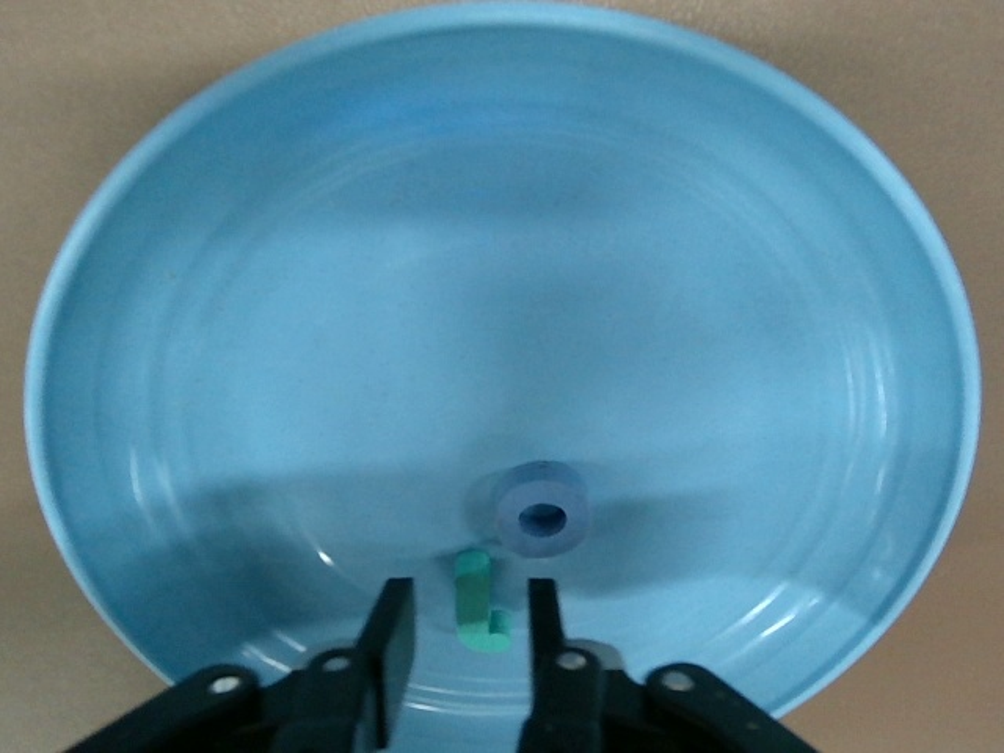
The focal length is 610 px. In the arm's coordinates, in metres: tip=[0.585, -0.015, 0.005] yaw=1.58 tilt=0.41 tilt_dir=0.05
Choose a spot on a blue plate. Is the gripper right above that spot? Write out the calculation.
Blue plate: at (447, 247)
Where the gripper would land: (468, 613)
Error right in the picture ≈ 0.001 m
Error up in the picture ≈ 0.098 m
Picture right, in the arm's axes = (cos(yaw), sin(yaw)) = (cos(1.58), sin(1.58)) = (-0.009, 1.000)
Picture up, in the arm's axes = (-sin(yaw), cos(yaw)) = (-1.000, -0.009)
Move = error right × picture right + error up × picture up = 0.001 × (-0.009, 1.000) + 0.098 × (-1.000, -0.009) = (-0.098, 0.000) m
Target = tip + move = (0.585, -0.015) + (-0.098, 0.000) = (0.487, -0.015) m
Length of the move = √((-0.098)² + 0.000²) = 0.098 m
Lined up (within 0.02 m)? 0.098 ≥ 0.02, so no
